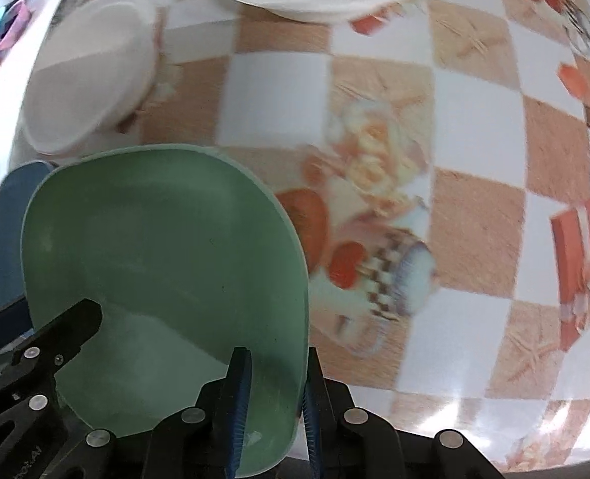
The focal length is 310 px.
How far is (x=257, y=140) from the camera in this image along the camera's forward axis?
0.642 ft

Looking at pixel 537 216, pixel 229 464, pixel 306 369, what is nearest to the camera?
pixel 229 464

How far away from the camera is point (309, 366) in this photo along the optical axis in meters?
0.098

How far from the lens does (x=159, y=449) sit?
5.4 cm

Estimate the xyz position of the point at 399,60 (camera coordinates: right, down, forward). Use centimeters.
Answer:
(7.4, -12.6, 18.2)

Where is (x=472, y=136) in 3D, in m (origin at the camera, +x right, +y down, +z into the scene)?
(0.120, -0.073, 0.177)

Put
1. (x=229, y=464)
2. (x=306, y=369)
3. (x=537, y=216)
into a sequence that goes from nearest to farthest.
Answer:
(x=229, y=464)
(x=306, y=369)
(x=537, y=216)

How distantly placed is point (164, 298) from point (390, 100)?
180 millimetres

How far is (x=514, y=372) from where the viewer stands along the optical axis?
0.172m

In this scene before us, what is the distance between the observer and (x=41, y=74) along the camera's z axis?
0.670ft

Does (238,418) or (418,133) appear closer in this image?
(238,418)

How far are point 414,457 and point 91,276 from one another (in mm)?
159

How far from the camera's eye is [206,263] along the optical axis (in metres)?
0.128

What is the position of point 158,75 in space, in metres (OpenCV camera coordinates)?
(-0.104, -0.133, 0.205)

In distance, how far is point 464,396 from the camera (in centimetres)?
17.8

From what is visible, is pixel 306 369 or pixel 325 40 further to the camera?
pixel 325 40

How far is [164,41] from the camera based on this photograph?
0.670 ft

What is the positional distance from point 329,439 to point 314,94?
0.193 meters

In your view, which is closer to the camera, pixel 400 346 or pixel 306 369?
pixel 306 369

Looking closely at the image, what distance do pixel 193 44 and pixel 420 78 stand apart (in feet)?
0.557

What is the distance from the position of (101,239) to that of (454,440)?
16.1 centimetres

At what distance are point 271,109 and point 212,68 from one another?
6.0 cm

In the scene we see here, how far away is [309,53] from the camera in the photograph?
0.190m
